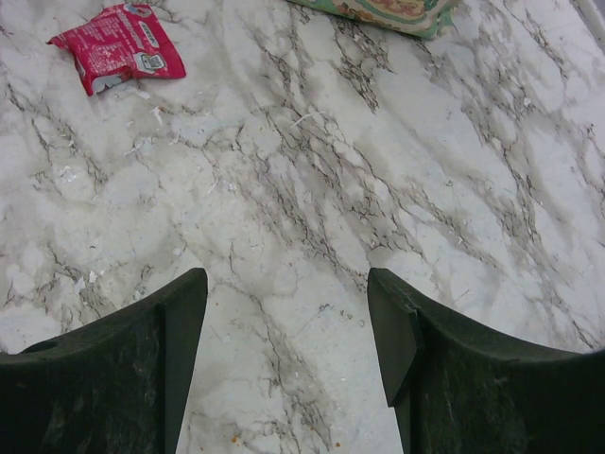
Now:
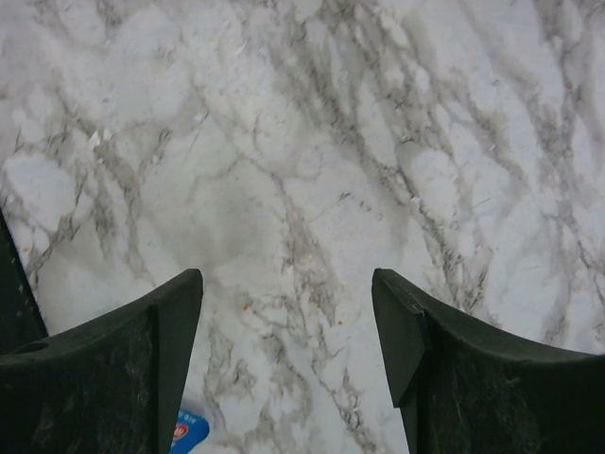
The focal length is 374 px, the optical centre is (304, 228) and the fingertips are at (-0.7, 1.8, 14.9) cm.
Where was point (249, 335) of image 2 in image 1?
out of view
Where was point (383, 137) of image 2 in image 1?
[353, 246]
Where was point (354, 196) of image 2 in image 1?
[333, 306]
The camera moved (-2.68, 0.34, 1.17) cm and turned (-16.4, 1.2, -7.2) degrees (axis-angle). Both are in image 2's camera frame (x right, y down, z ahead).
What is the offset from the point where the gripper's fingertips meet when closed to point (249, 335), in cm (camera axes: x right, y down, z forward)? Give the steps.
In image 1: out of view, so can't triangulate
Estimated depth ≈ 30.2 cm
Right of the camera = (x − centre x) × depth / focal length = (249 − 304) × 30.2 / 374 = -4.4 cm
Down from the camera = (y − centre y) × depth / focal length = (335 − 228) × 30.2 / 374 = 8.6 cm
From the fingertips = (right, down, depth) − fingertips = (-4.4, 8.6, 30.2) − (-0.7, 1.8, 14.9) = (-3.7, 6.8, 15.3) cm
Would the fingertips close on that exact spot? no
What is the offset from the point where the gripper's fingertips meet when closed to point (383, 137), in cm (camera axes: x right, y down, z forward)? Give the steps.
In image 1: (353, 246)
Lens distortion: small
Corrected for the turn = (353, 246) rotated by (16.4, -1.2, 7.2) degrees = (350, 143)
Disparity in x = 350 − 383 = -33 px
Pixels from centre = 350 − 304 = 46 px
Depth = (focal length × move right − pixels from centre × move ahead) / disparity = (374 × (-2.68) − 46 × 1.17) / (-33) = (-1002.32 − 53.82) / (-33) = -1056.14 / (-33) = 32.0 cm
Right of the camera = (x − centre x) × depth / focal length = (383 − 304) × 32.0 / 374 = 6.8 cm
Down from the camera = (y − centre y) × depth / focal length = (137 − 228) × 32.0 / 374 = -7.8 cm
From the fingertips = (right, down, depth) − fingertips = (6.8, -7.8, 32.0) − (-0.7, 1.8, 14.9) = (7.5, -9.6, 17.1) cm
Would the fingertips close on that exact spot? no
